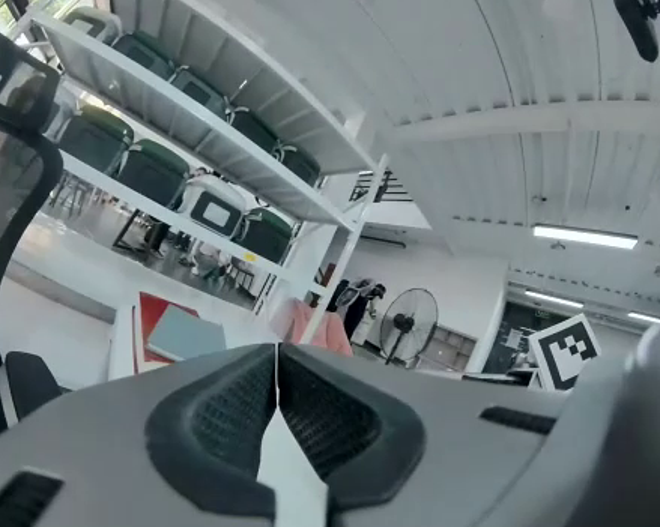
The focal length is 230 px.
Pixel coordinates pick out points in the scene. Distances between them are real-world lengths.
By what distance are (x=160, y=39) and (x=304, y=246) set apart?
1.822 meters

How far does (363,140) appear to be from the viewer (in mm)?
2108

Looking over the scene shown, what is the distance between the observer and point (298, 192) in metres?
1.259

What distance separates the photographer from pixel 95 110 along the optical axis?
502 millimetres

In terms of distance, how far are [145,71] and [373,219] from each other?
5.067 m

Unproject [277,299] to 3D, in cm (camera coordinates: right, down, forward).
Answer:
(-42.4, 30.4, 184.3)

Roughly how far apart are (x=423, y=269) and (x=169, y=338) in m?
5.368

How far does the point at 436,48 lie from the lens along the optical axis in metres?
1.343

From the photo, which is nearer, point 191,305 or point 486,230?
point 191,305

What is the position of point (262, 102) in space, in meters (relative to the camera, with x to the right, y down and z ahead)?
(-0.388, -1.014, 1.174)

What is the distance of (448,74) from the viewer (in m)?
1.538

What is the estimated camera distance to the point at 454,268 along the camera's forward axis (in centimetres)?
482.4

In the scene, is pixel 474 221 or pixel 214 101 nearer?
pixel 214 101

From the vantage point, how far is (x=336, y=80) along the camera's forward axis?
5.792 ft

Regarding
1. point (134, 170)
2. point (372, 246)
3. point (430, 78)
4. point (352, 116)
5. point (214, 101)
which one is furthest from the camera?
point (372, 246)

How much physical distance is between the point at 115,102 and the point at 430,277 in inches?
221.18

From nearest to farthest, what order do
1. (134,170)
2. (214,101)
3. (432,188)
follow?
(134,170) → (214,101) → (432,188)

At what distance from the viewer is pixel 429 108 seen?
6.565ft

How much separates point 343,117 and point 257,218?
1805mm

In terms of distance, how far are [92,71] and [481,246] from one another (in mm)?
5806

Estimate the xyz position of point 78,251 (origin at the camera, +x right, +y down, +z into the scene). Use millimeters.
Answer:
(-1276, -18, 739)

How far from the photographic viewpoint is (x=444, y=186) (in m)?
3.185
